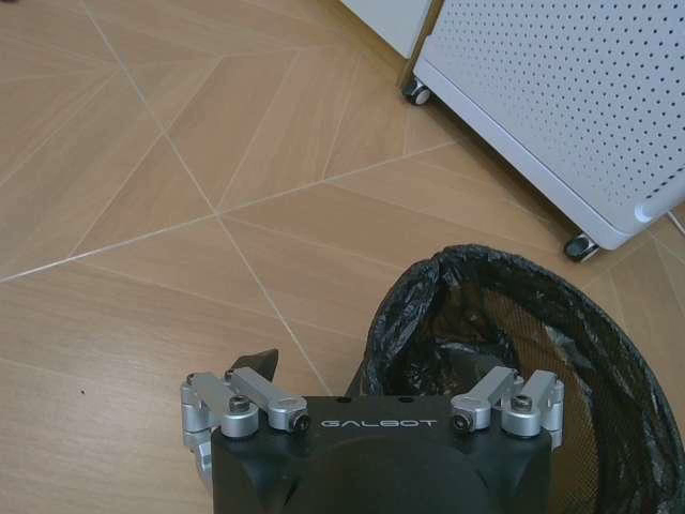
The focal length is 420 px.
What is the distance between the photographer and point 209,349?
0.505 meters

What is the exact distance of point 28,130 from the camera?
0.641 meters

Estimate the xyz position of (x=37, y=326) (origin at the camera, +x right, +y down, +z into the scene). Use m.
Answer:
(-0.350, 0.073, 0.474)

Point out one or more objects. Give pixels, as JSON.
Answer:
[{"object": "trash bin", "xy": [524, 333]}]

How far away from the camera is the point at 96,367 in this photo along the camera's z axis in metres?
0.463

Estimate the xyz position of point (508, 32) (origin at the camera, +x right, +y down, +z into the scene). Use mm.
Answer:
(285, -398, 723)

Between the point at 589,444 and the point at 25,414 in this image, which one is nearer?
the point at 589,444

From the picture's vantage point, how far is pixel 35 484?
0.391 metres

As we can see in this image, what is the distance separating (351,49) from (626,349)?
94.6 centimetres

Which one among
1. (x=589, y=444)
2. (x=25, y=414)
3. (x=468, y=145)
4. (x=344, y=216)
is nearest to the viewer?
(x=589, y=444)

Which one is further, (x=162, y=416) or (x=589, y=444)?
(x=162, y=416)

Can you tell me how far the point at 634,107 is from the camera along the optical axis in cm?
61.0

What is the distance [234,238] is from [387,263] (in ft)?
0.771

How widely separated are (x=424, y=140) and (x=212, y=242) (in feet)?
1.675

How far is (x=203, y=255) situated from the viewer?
583 mm

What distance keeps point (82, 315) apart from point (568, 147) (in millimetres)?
765

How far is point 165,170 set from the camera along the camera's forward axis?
659 mm

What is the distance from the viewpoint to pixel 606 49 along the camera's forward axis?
0.614m
